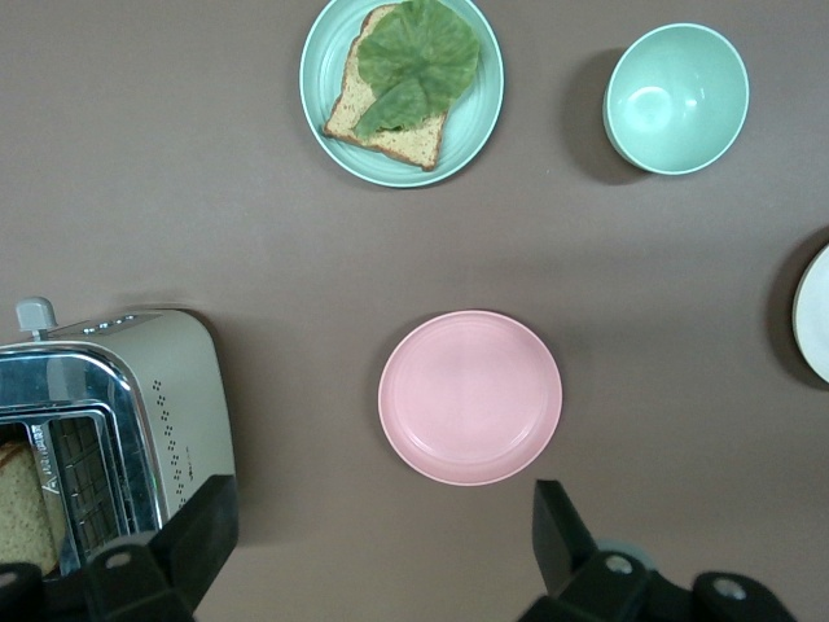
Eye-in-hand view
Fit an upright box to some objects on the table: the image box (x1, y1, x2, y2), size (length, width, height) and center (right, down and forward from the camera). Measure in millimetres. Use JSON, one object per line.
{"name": "mint green bowl", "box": [604, 23, 749, 175], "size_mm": [130, 127, 49], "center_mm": [253, -205, 496]}
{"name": "pink plate", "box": [378, 311, 562, 486], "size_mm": [193, 192, 19], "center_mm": [61, 97, 555]}

